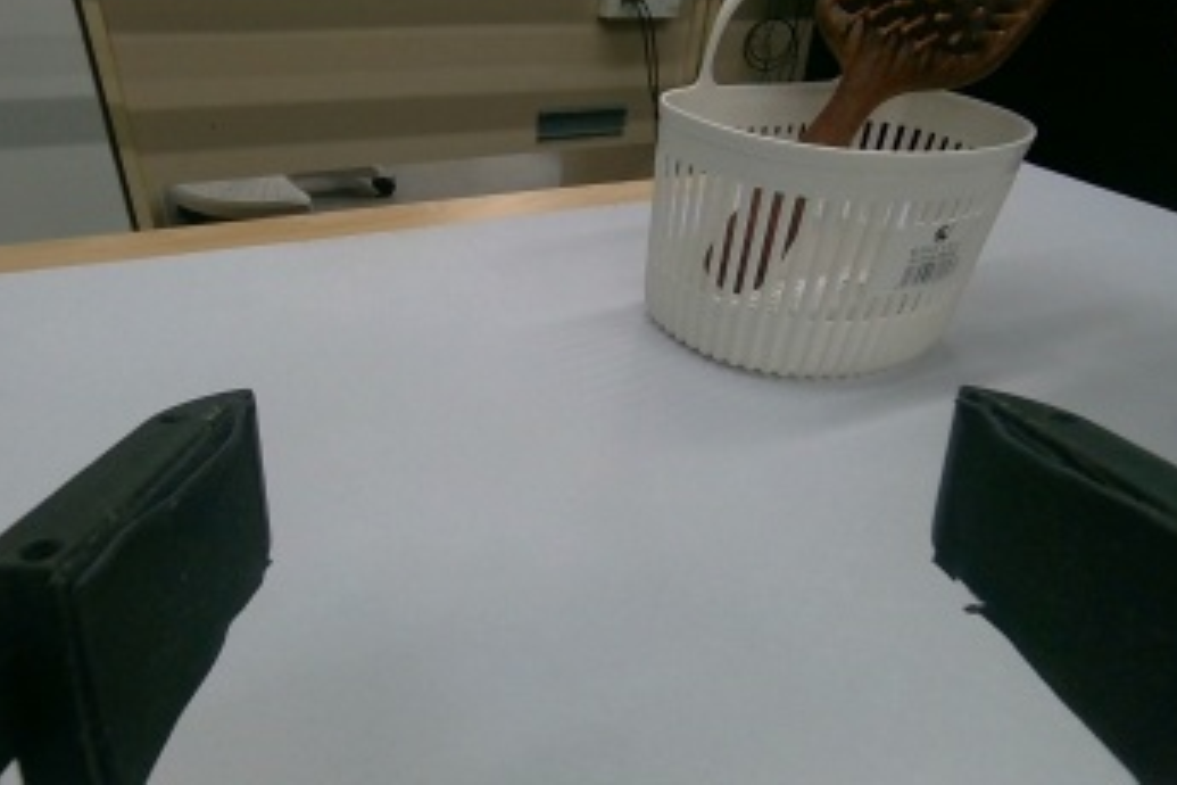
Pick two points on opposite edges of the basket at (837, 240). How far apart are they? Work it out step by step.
Physical size ≈ 14.7 cm
Edge pixels: (662, 112), (958, 295)
Size in the image = sqrt((958 - 662)^2 + (295 - 112)^2) = 348 px
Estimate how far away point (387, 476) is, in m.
0.256
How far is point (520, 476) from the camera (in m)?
0.259
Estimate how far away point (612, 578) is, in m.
0.221
